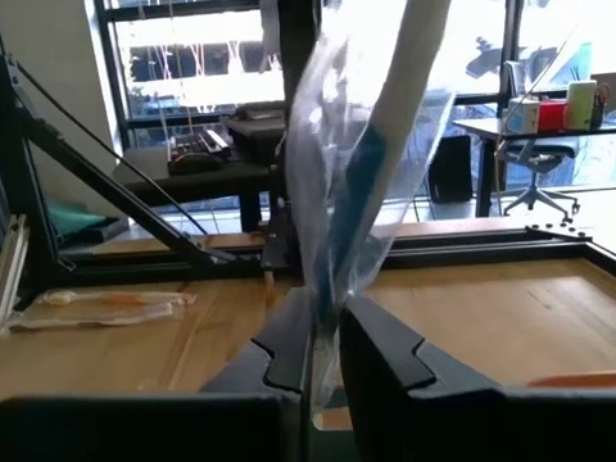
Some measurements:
The toothbrush seen at (376, 141) lies at roughly 9.8 centimeters from the camera.
Pixel (484, 137) lies at roughly 248.9 centimeters from the camera.
Pixel (398, 262) lies at roughly 56.2 centimeters from the camera.
Pixel (179, 164) lies at roughly 97.2 centimeters from the camera.
Pixel (185, 32) lies at roughly 303.2 centimeters from the camera.
